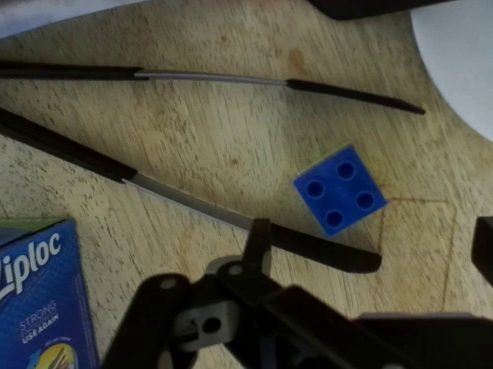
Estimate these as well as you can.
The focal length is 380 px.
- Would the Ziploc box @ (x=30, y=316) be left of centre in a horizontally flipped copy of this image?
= no
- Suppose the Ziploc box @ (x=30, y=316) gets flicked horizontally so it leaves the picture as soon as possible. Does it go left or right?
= left
